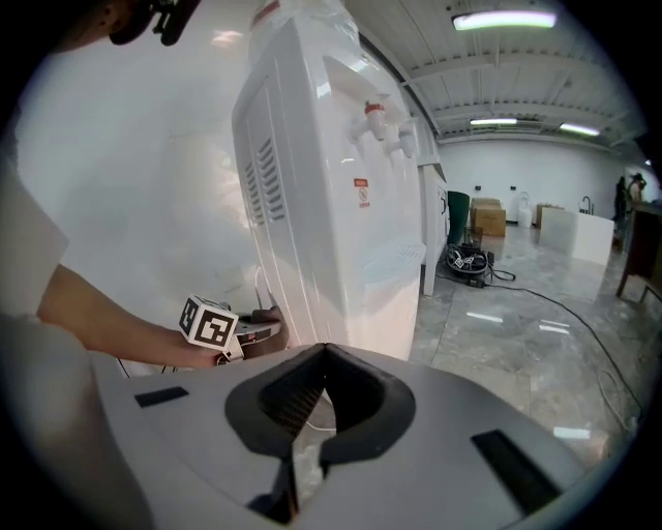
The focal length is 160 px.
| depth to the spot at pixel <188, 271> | 41.7 centimetres |
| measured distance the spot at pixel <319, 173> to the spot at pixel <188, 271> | 54.1 centimetres |
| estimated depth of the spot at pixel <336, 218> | 17.4 centimetres |
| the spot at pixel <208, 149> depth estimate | 38.3 centimetres |
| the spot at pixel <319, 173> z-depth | 16.2 centimetres |
